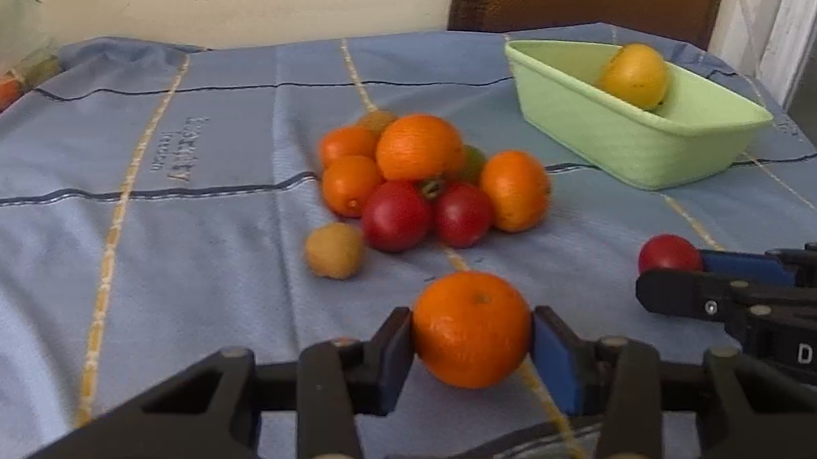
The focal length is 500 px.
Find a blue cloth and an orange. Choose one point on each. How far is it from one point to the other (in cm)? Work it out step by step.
Blue cloth: at (211, 273), depth ≈ 18.2 cm
Orange: at (468, 321), depth ≈ 13.3 cm
Difference across the image ≈ 10.7 cm
Depth difference = 18.2 - 13.3 = 4.9 cm
Total distance = √(difference across the image² + depth difference²) = √(10.7² + 4.9²) = 11.8 cm
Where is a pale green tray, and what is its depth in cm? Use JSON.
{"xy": [599, 130], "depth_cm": 30.3}
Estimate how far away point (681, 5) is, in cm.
56.9
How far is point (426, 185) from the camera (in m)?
0.217
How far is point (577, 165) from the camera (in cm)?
31.5
